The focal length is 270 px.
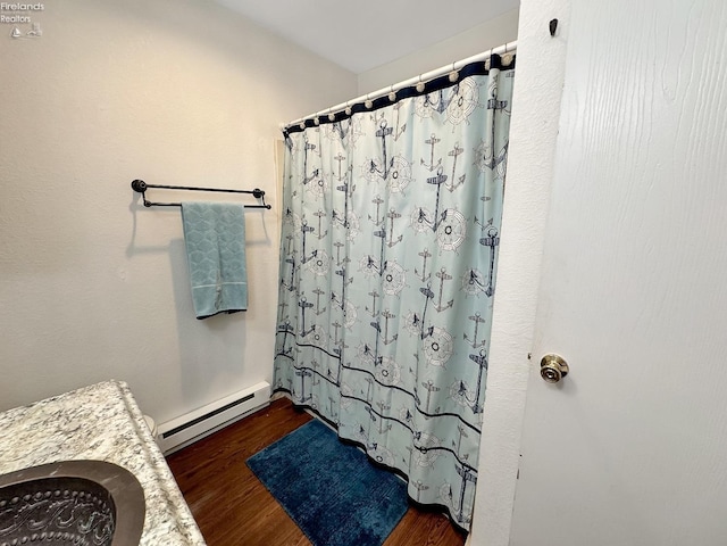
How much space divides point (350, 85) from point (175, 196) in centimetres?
146

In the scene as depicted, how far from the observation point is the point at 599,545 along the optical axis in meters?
0.70

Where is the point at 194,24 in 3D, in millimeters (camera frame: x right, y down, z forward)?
(-804, -1183, 1302)

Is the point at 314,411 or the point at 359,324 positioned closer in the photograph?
the point at 359,324

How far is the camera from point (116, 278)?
4.10 ft

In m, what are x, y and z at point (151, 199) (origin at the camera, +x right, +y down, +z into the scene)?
(-1.01, -0.35, 1.30)

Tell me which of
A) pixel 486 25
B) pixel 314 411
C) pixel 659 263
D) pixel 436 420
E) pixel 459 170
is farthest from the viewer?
pixel 314 411

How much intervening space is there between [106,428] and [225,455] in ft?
3.18

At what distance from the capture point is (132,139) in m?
1.21

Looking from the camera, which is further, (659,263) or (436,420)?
(436,420)

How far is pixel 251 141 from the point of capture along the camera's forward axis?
156 centimetres

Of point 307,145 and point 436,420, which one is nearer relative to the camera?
point 436,420

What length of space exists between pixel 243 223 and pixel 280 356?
951 millimetres

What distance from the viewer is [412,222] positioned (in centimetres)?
116

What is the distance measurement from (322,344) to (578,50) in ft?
5.30

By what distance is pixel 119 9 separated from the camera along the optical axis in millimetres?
1123

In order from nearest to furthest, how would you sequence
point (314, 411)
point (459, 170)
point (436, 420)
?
point (459, 170)
point (436, 420)
point (314, 411)

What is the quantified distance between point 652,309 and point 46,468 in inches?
54.0

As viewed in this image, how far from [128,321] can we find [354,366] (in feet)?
3.72

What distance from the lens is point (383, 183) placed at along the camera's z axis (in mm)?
1263

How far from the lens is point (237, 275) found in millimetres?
1531

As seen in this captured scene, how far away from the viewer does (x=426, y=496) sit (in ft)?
4.07

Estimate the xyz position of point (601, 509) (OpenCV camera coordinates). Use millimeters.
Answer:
(591, 585, 678)
